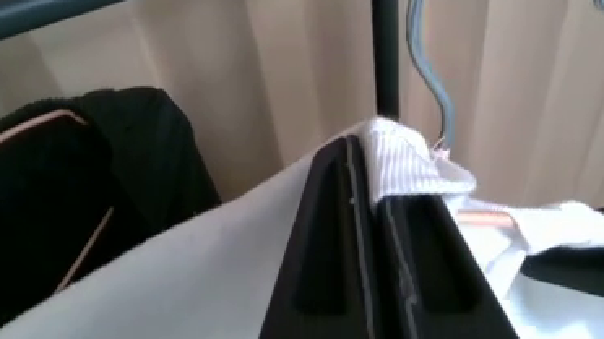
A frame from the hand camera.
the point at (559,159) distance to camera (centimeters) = 98.7
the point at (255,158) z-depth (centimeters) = 81.0
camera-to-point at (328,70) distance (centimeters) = 74.0
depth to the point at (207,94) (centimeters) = 71.7
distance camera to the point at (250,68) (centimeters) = 71.0
